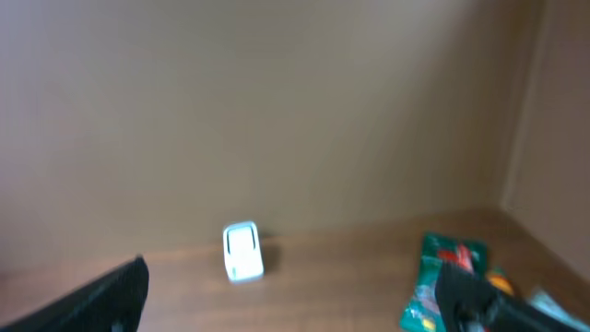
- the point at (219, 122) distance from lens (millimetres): 714
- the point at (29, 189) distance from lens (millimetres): 780
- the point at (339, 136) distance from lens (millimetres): 743
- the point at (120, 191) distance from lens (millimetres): 792
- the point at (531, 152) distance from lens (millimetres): 733
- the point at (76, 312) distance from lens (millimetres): 64
